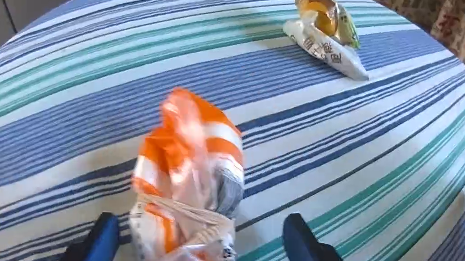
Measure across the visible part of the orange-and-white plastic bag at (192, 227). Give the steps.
Physical size ≈ 3.8 cm
Edges: (132, 236), (233, 222)
Apparent size = √((233 − 132)² + (236 − 222)²) = 102 px
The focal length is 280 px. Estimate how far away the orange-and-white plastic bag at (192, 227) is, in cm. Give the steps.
Depth = focal length × physical size / apparent size = 280 × 3.8 / 102 = 10.4 cm
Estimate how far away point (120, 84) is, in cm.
19.2
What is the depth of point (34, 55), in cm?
21.9
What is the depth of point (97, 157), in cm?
15.5
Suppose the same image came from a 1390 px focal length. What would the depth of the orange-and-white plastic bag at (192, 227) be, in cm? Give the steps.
Depth = focal length × physical size / apparent size = 1390 × 3.8 / 102 = 51.8 cm
